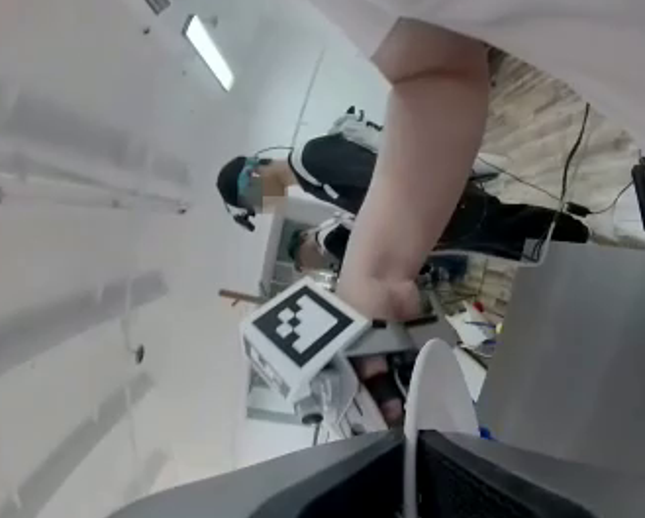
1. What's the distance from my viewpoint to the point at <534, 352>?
0.58 meters
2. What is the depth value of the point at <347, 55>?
3.99 meters
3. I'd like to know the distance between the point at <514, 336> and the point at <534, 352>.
0.10 meters
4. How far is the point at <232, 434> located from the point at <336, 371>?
5.45 meters
